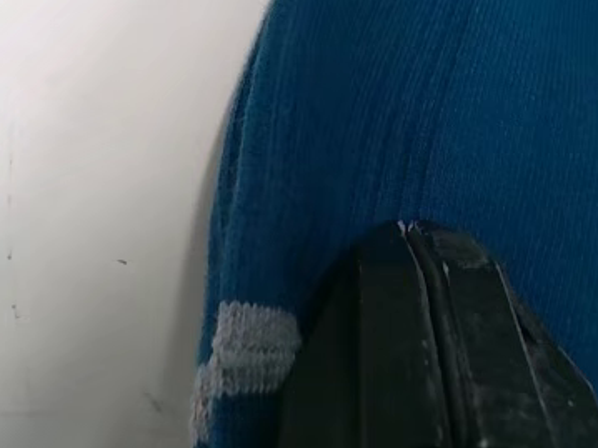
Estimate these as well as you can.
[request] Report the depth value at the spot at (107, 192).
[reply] About 101 mm.
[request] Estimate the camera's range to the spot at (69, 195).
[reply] About 101 mm.
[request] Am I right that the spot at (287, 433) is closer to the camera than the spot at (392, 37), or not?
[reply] Yes.
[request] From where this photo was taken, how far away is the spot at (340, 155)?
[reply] About 96 mm.
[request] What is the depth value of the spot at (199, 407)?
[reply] About 84 mm.
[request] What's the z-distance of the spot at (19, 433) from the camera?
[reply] About 90 mm.
